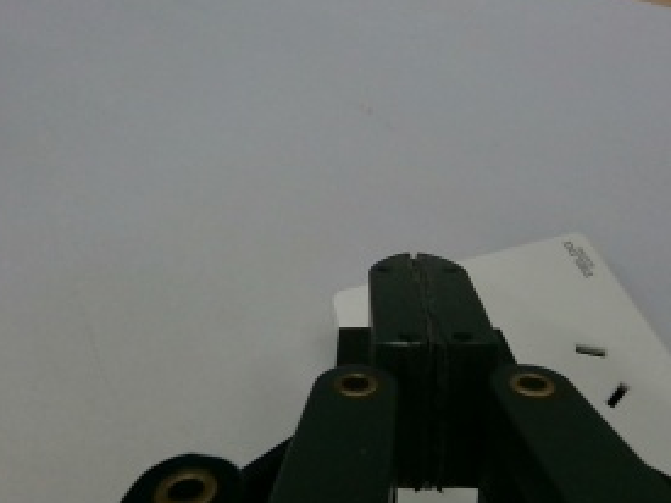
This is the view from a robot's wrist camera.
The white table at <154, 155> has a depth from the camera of 26.3 centimetres.
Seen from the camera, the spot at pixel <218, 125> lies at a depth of 27.3 centimetres.
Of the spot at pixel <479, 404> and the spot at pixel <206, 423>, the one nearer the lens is the spot at pixel <479, 404>.
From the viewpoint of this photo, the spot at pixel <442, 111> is 25.7 centimetres away.
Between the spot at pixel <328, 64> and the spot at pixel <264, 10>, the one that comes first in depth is the spot at pixel <328, 64>.
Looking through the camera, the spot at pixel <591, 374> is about 13.5 centimetres away.
